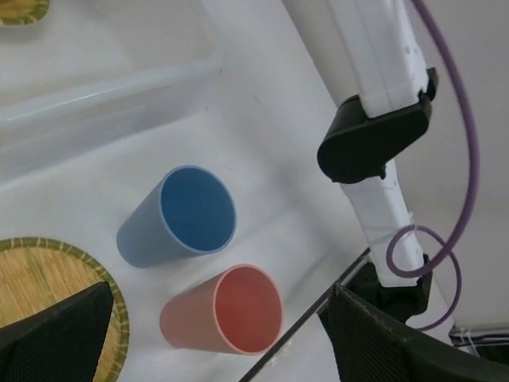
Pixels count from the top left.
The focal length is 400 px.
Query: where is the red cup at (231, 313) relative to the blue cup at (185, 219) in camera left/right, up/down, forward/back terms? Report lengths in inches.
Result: Right 2.0 inches, down 4.1 inches, forward 0.3 inches
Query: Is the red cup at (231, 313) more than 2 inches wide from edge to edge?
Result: Yes
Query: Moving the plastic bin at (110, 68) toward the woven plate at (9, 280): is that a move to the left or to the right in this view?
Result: Left
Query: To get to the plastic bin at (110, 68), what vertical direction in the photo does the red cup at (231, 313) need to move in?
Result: Up
